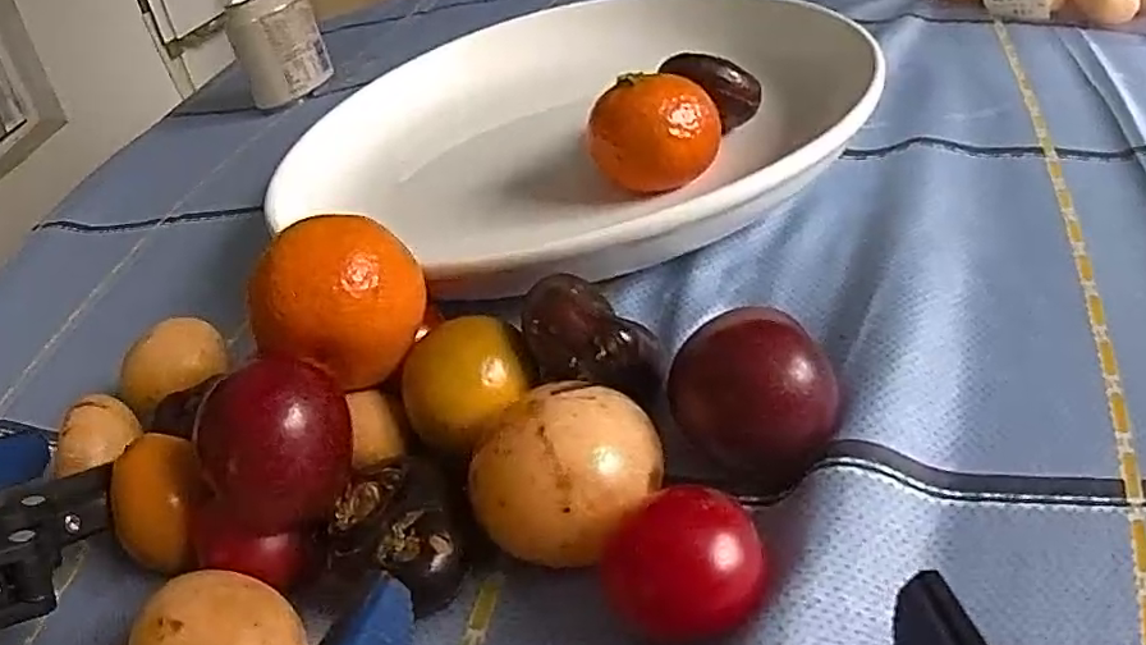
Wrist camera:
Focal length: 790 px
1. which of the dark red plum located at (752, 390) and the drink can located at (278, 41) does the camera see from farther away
the drink can
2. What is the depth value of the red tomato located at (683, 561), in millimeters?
148 mm
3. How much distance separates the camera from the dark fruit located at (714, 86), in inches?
11.0 in
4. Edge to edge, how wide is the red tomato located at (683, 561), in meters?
0.032 m
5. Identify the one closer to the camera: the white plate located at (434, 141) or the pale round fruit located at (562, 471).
the pale round fruit
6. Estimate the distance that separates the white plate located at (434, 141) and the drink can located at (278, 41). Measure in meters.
0.230 m
